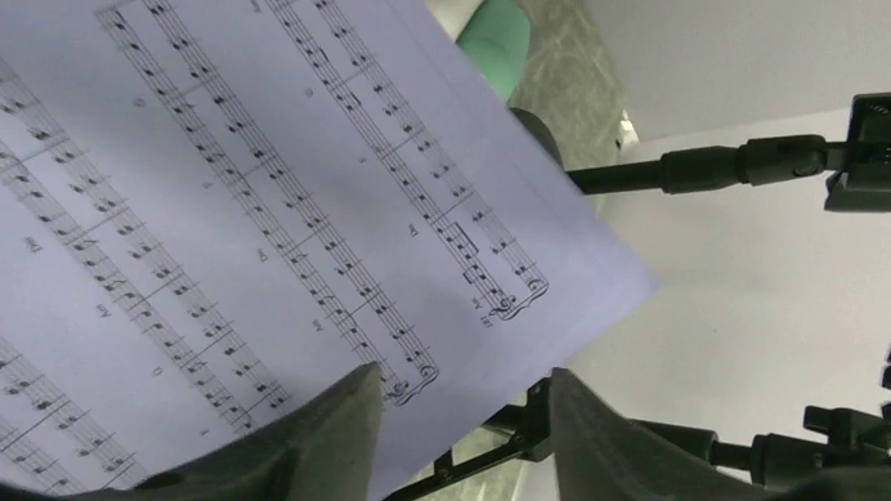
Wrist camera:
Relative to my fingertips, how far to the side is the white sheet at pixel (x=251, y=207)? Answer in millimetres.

82 mm to the left.

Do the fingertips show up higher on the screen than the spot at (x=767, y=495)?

Yes.

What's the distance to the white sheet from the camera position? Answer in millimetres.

209 mm.

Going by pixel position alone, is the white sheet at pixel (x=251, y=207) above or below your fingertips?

Above.

